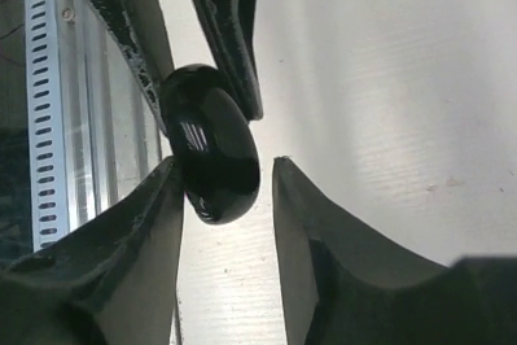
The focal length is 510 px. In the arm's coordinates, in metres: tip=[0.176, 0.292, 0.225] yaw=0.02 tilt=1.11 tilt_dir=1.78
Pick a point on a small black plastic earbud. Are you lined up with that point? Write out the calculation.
Small black plastic earbud: pixel (210, 136)
Spot straight below the gripper: (229, 167)
Offset right in the image ≈ -0.003 m
Offset up in the image ≈ 0.008 m
Image right, in the arm's axes = (cos(yaw), sin(yaw)) = (cos(0.02), sin(0.02)) = (1.000, 0.020)
Image up, in the arm's axes = (-sin(yaw), cos(yaw)) = (-0.020, 1.000)
Move = offset right × image right + offset up × image up = -0.003 × (1.000, 0.020) + 0.008 × (-0.020, 1.000) = (-0.003, 0.008) m
Goal = tip + move = (0.176, 0.292) + (-0.003, 0.008) = (0.173, 0.300) m
Distance to move = √((-0.003)² + 0.008²) = 0.009 m
Lined up (within 0.02 m)? 0.009 < 0.02, so yes
